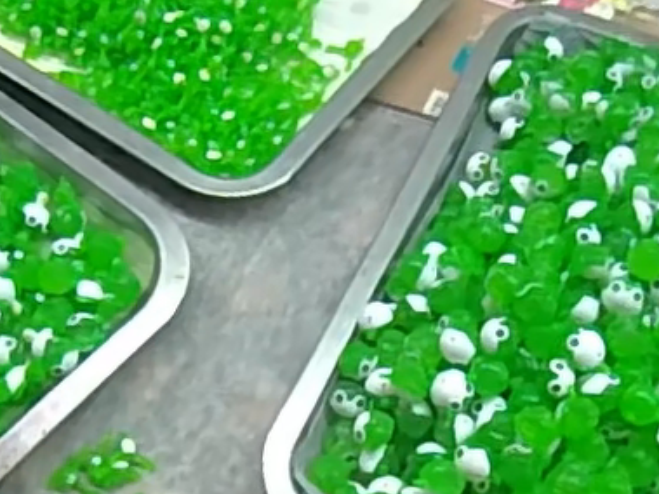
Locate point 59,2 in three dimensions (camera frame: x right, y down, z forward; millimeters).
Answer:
(-137, -124, 497)

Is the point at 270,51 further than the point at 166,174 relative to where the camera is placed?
Yes

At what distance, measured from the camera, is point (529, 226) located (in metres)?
0.421

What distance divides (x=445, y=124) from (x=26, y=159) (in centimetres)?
19.7

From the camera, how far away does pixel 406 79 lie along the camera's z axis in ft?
1.672

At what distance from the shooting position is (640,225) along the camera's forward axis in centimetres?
40.4

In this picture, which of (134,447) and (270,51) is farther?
(270,51)

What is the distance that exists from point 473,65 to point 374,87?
2.02 inches

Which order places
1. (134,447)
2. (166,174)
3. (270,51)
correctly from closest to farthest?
1. (134,447)
2. (166,174)
3. (270,51)

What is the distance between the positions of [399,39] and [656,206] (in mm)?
164

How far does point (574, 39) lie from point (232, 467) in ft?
0.912

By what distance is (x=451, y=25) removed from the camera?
20.76 inches

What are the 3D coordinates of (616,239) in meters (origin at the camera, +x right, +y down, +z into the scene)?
(0.113, -0.003, 0.400)

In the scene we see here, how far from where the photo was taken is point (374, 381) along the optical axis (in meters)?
0.383

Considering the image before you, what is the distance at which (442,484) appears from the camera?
0.358 meters

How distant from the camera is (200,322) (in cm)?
42.4

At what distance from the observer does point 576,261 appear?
1.282ft

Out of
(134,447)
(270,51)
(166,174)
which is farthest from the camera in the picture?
(270,51)

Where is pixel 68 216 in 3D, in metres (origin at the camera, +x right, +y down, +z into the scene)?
(-0.118, -0.014, 0.441)

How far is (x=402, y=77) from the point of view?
0.509 m

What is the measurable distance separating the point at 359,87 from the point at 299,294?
0.114 meters

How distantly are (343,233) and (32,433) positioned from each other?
0.543ft
